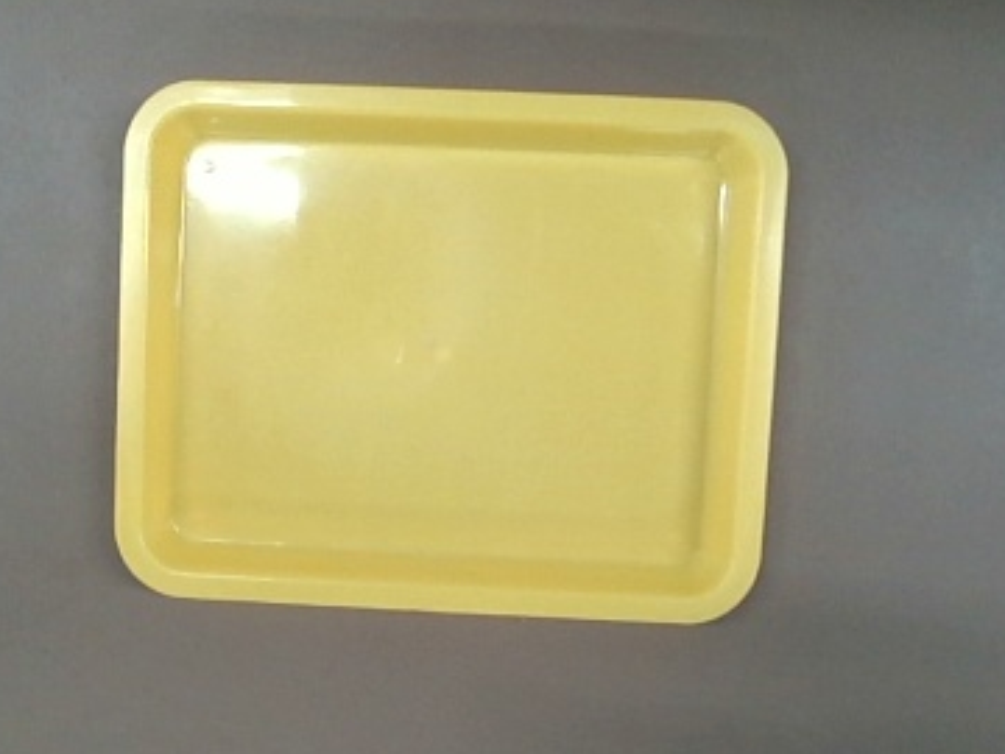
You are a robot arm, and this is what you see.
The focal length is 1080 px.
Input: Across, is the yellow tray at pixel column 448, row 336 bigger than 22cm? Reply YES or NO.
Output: YES.
